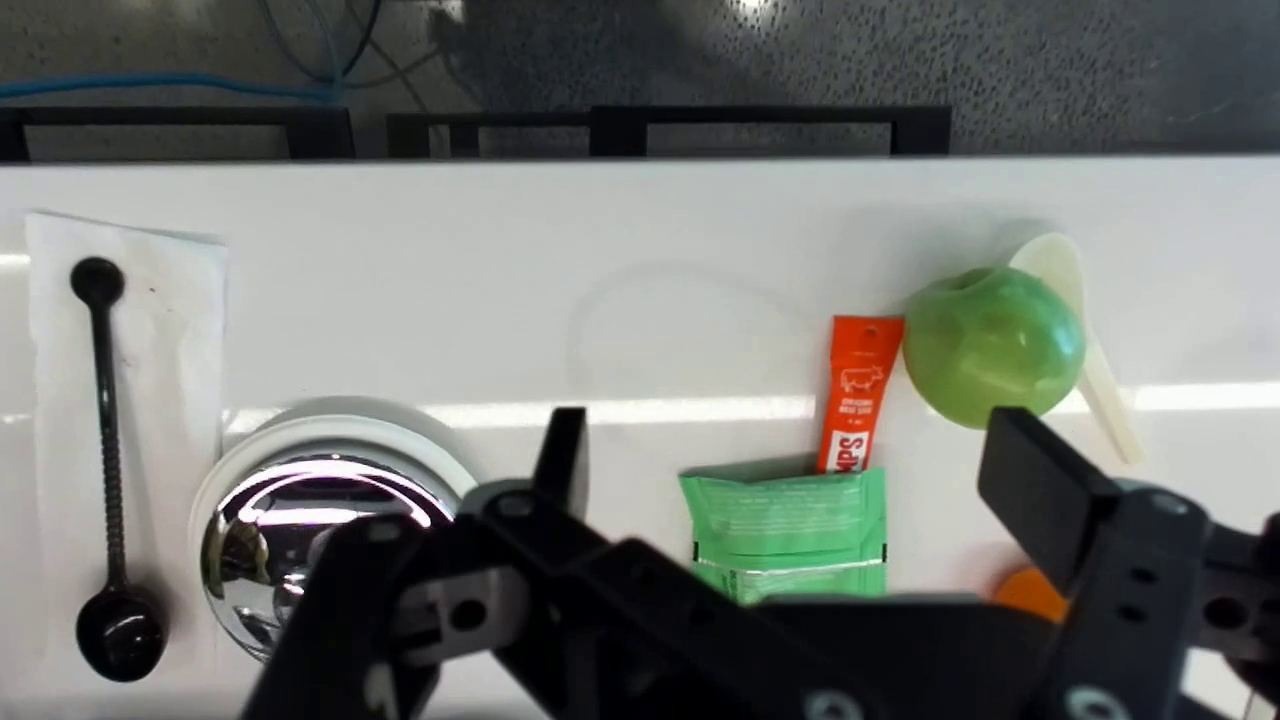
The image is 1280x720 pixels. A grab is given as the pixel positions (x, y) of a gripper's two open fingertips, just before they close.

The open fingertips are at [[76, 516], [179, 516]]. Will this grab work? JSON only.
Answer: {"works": true}

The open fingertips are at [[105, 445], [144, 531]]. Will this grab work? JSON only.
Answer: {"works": false, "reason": "too_narrow"}

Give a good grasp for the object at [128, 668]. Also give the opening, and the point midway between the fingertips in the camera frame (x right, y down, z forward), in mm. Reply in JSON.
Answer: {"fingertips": [[84, 548], [171, 546]], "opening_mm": 41, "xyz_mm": [-255, 92, 363]}

